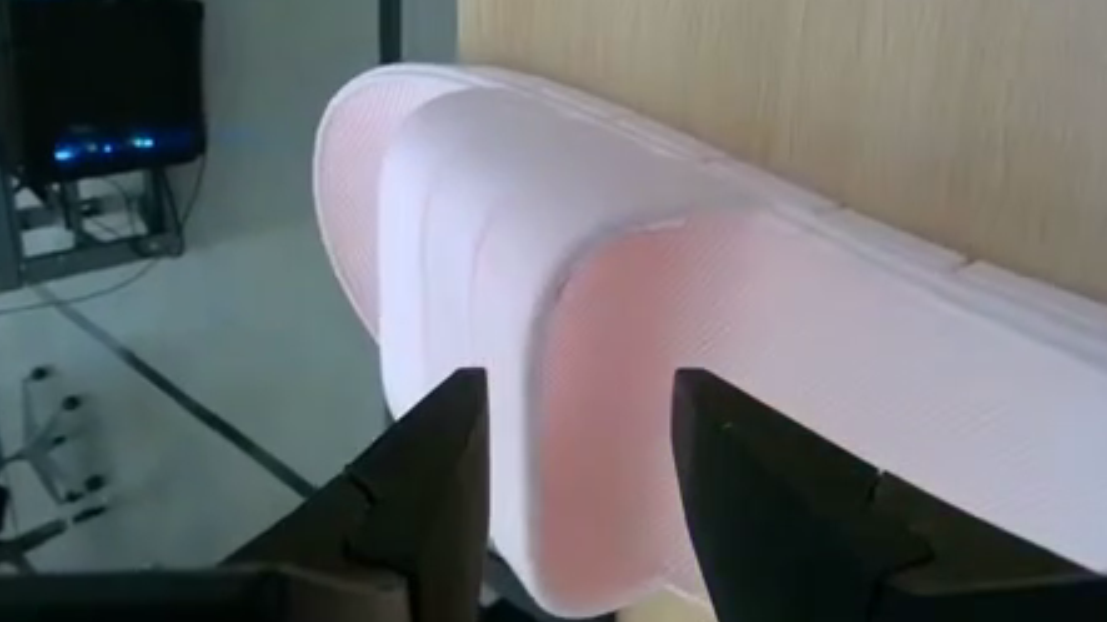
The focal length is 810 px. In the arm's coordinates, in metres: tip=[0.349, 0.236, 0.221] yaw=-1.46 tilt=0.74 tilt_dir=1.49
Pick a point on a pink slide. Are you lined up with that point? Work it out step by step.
Pink slide: pixel (575, 256)
Going straight down, the gripper lands at: (774, 302)
Error right in the image ≈ -0.021 m
Error up in the image ≈ 0.012 m
Image right, in the arm's axes = (cos(yaw), sin(yaw)) = (cos(-1.46), sin(-1.46)) = (0.111, -0.994)
Image up, in the arm's axes = (-sin(yaw), cos(yaw)) = (0.994, 0.111)
Move = error right × image right + error up × image up = -0.021 × (0.111, -0.994) + 0.012 × (0.994, 0.111) = (0.010, 0.022) m
Target = tip + move = (0.349, 0.236) + (0.010, 0.022) = (0.359, 0.258) m
Length of the move = √(0.010² + 0.022²) = 0.024 m
Lined up (within 0.02 m)? 0.024 ≥ 0.02, so no
